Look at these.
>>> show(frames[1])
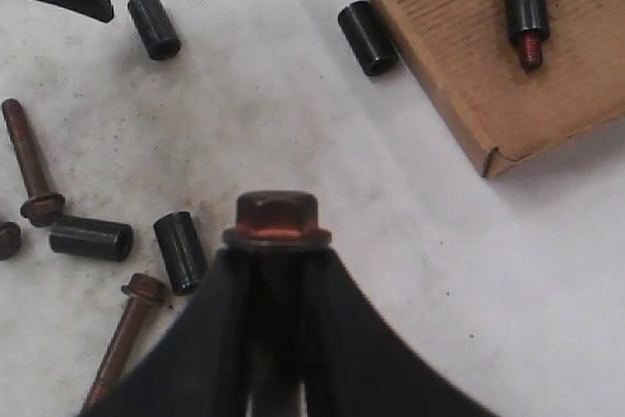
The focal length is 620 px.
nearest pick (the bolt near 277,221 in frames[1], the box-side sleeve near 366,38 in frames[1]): The bolt.
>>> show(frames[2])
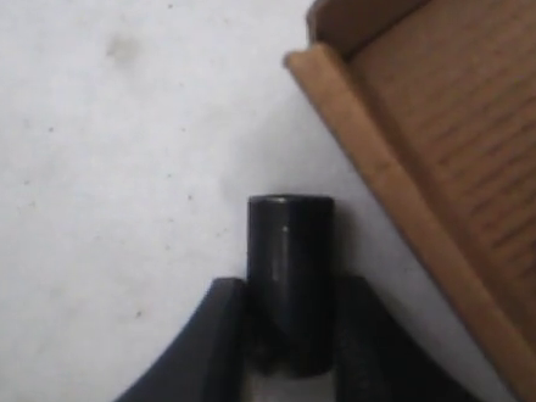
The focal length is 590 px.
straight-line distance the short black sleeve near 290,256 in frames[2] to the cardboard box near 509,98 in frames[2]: 5.6 cm.
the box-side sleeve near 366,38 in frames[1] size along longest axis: 3.8 cm.
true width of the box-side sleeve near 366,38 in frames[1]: 1.8 cm.
